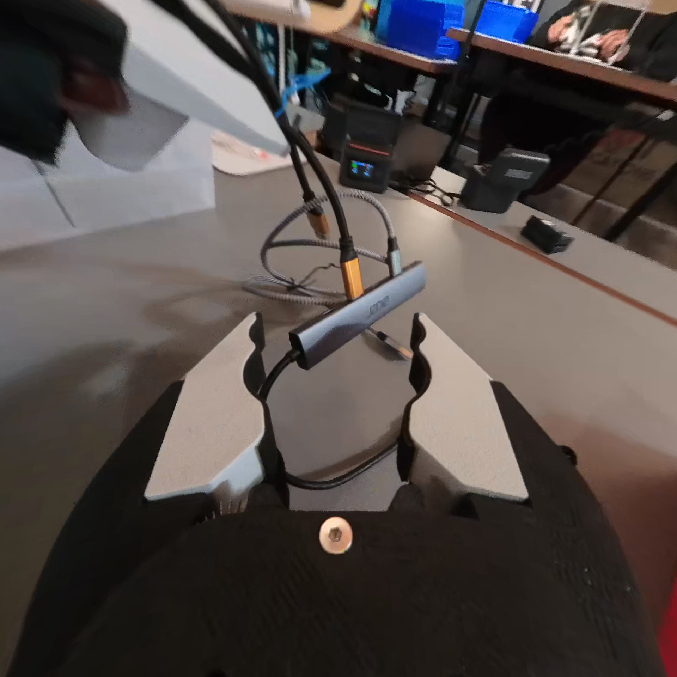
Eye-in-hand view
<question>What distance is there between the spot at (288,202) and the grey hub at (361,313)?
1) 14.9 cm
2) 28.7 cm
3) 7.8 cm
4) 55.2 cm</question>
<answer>2)</answer>
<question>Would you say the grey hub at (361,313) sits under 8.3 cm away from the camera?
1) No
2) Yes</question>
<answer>1)</answer>
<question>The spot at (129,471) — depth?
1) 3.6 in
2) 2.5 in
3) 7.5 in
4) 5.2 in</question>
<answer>2)</answer>
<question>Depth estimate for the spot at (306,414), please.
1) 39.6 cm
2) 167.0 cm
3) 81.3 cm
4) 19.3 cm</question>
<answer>4)</answer>
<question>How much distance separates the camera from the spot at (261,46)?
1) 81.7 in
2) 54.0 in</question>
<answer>2)</answer>
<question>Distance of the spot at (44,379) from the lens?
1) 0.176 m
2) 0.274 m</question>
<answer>1)</answer>
